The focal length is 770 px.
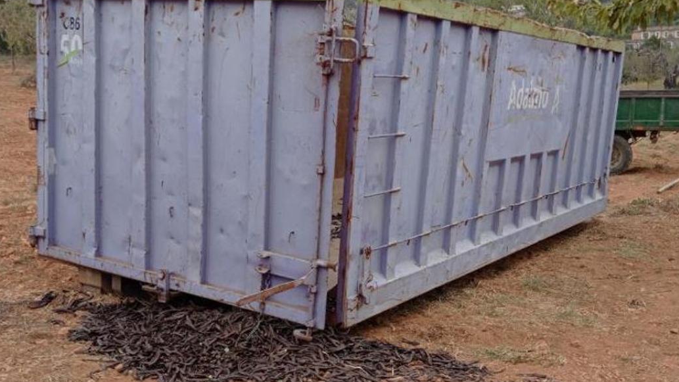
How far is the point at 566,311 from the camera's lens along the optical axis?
18.8ft

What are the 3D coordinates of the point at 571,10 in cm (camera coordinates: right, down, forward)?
(219, -171, 732)

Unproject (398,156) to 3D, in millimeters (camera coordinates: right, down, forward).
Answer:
(356, -212, 4694)

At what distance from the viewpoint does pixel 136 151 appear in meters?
4.86

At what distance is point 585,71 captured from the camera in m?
7.83

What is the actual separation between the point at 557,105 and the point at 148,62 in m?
4.08

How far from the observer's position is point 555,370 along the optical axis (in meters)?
4.52

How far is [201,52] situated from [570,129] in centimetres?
450

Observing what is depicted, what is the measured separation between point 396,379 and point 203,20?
2.31 m

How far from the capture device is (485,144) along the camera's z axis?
585cm

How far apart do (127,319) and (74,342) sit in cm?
39

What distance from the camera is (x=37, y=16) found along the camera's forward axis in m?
5.21

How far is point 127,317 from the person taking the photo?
16.0 feet

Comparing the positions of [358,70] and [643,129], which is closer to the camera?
[358,70]

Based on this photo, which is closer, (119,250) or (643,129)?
(119,250)

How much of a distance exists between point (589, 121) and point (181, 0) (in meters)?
5.15

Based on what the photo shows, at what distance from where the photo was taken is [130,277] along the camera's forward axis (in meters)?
4.99

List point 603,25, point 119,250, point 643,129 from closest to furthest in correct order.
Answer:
point 119,250, point 603,25, point 643,129

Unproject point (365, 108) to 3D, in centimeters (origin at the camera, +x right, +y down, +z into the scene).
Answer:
(15, -46, 427)

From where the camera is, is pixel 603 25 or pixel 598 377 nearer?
pixel 598 377

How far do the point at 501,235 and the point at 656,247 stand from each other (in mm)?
2755

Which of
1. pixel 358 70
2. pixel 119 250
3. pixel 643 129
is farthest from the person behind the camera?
pixel 643 129

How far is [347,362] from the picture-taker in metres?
4.33
